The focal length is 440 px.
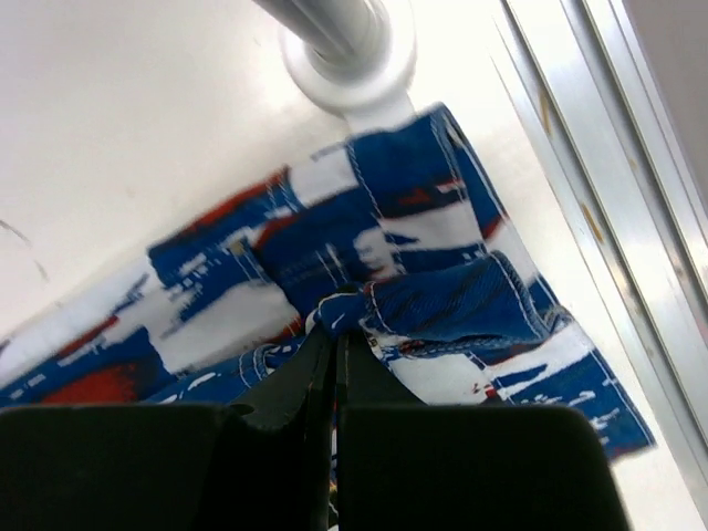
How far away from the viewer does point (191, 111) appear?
21.3 centimetres

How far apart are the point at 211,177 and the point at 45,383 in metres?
0.17

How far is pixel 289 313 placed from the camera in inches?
9.11

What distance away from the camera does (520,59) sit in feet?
0.66

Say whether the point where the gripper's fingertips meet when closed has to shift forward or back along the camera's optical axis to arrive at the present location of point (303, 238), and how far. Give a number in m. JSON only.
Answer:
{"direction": "forward", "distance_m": 0.066}

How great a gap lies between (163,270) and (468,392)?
0.565 feet

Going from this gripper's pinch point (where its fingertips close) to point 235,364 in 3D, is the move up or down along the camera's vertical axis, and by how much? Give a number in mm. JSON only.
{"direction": "down", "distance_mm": 34}

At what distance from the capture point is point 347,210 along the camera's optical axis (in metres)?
0.21

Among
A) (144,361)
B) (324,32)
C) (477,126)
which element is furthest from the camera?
(144,361)

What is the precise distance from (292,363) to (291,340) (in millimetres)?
140

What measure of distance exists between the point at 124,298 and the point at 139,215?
4.7 cm

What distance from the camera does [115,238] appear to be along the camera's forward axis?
233 millimetres

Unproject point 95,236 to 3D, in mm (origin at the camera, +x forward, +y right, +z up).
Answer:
(233, -140, 17)

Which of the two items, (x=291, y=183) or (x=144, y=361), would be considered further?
(x=144, y=361)

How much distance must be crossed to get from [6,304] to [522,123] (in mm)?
297

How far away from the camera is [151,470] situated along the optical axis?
31 millimetres

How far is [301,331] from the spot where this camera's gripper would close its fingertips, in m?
0.09

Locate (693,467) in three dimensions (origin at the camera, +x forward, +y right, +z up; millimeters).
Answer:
(252, 196, -116)

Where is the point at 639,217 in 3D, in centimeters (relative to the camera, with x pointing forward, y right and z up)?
(22.2, 14.6, 2.6)

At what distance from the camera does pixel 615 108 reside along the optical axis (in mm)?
208

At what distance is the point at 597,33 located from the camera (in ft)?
0.65

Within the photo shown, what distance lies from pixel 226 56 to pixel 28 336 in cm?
19.6

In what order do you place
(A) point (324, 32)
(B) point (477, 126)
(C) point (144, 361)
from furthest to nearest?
(C) point (144, 361)
(B) point (477, 126)
(A) point (324, 32)

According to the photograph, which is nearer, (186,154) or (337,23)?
(337,23)

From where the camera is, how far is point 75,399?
259mm

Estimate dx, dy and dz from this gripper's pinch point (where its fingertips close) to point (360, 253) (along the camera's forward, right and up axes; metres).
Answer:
(0.064, 0.007, 0.026)

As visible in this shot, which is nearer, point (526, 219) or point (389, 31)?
point (389, 31)
